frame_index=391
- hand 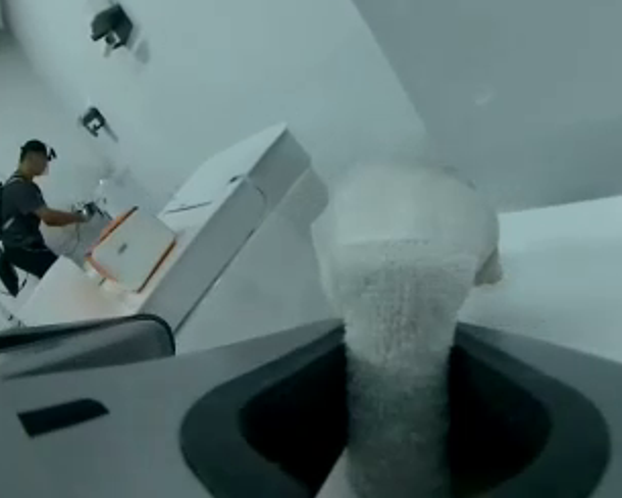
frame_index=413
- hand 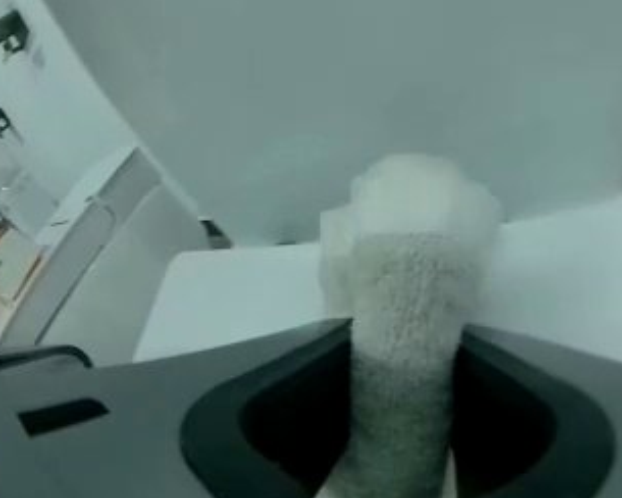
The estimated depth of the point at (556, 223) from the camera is 4.3 inches.
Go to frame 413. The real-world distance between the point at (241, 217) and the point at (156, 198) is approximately 14.5 inches.
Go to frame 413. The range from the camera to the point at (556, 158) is 4.8 inches.
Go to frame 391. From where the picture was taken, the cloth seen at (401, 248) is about 3.4 inches away.
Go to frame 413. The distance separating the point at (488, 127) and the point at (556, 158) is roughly 1.7 inches.
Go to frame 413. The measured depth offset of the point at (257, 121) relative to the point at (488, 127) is 2.2 inches.
